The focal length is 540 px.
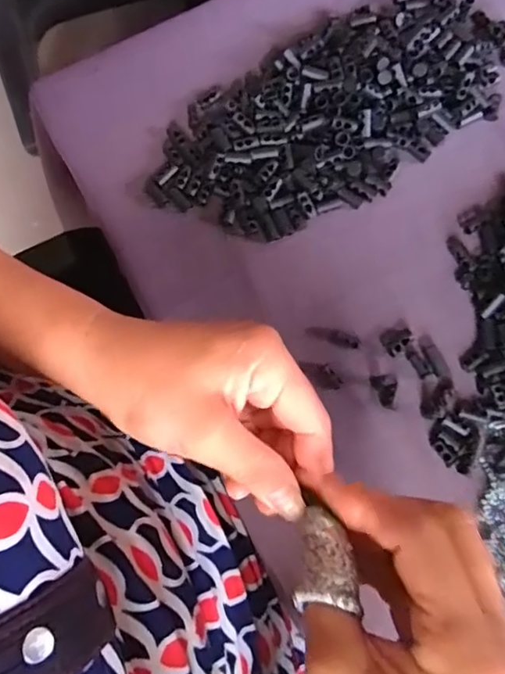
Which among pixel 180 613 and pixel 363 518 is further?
pixel 180 613

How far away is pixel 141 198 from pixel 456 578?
0.892 feet

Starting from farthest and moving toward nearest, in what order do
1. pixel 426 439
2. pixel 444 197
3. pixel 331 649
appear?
pixel 444 197 → pixel 426 439 → pixel 331 649

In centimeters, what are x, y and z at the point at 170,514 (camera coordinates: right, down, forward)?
(-4.7, 9.4, 30.7)

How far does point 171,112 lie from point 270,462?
26.0 centimetres

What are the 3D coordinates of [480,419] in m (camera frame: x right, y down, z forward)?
(0.131, 0.045, 0.346)

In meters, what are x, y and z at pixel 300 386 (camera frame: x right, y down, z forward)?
(0.020, 0.020, 0.250)

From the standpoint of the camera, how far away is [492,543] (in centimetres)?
33.5

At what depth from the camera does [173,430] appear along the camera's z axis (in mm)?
237

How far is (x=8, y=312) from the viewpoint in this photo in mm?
250

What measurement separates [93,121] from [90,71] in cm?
4.4

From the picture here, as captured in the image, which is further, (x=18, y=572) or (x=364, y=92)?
(x=364, y=92)

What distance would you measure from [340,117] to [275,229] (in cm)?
8.6

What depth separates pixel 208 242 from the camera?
0.361 meters

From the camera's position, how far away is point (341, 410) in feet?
1.144

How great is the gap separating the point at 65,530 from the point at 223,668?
0.445ft

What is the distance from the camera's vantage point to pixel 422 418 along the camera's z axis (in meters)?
0.345

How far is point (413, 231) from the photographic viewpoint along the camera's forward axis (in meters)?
0.373

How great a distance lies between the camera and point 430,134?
380 millimetres

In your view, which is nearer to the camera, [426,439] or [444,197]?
[426,439]

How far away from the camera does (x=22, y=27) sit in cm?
71.4

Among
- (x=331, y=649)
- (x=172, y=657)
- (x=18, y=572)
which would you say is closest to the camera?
(x=18, y=572)

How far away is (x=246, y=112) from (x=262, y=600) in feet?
1.028
